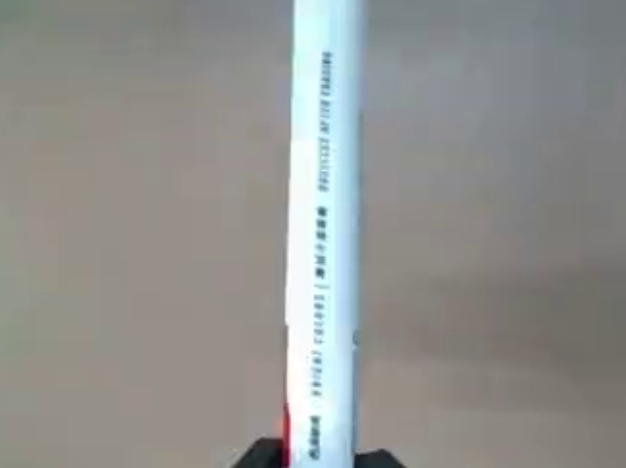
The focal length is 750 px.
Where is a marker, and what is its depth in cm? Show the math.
Location: (322, 207)
Opposite edges: (286, 302), (357, 304)
Size in the image = √((357 − 286)² + (304 − 302)²) = 71 px
Physical size ≈ 1.3 cm
Depth = focal length × physical size ÷ size in the image = 750 × 1.3 ÷ 71 = 13.7 cm
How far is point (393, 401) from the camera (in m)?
0.28
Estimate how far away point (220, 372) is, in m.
0.30
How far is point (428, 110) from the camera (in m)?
0.33
